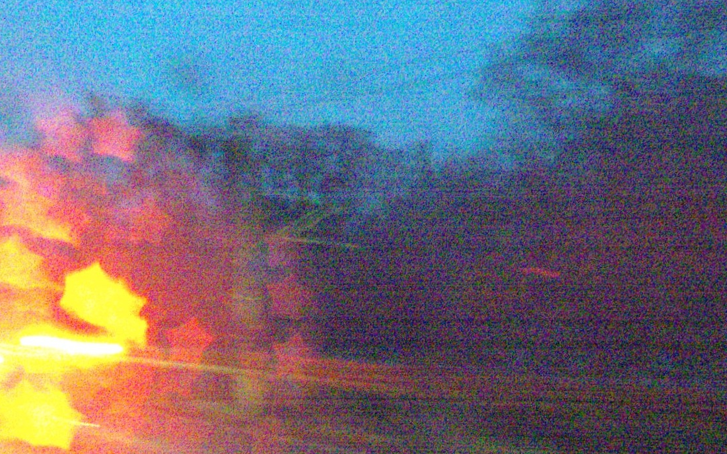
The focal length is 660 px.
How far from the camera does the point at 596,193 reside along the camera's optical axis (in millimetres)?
31997

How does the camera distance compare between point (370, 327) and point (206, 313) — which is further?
point (206, 313)

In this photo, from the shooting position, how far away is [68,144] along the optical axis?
4772 centimetres

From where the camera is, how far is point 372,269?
38.3 m

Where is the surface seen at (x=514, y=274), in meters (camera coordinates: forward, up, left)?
(29.50, -2.08, -6.61)

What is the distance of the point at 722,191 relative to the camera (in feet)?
81.0

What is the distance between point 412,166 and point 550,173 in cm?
2003

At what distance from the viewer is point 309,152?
49.9 meters

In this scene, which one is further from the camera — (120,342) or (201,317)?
(201,317)

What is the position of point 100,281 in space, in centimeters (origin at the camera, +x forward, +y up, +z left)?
(4768, -392, 1956)

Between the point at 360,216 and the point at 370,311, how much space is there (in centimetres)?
1947

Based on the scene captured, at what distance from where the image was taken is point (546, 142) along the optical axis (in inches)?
1433

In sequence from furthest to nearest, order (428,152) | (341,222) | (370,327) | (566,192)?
(341,222) > (428,152) > (370,327) > (566,192)

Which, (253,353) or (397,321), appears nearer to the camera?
(253,353)

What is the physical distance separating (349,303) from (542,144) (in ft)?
44.7

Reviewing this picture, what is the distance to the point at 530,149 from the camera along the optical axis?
115 ft

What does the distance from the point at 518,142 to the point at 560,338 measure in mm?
13723

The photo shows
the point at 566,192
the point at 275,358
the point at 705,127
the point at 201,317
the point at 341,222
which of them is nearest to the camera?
the point at 275,358

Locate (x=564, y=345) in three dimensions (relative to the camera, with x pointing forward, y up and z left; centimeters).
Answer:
(2991, -520, -900)

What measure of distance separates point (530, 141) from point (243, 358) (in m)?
29.7

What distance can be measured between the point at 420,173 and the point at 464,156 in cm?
953

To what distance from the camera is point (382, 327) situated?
3630cm

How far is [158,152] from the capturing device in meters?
48.9
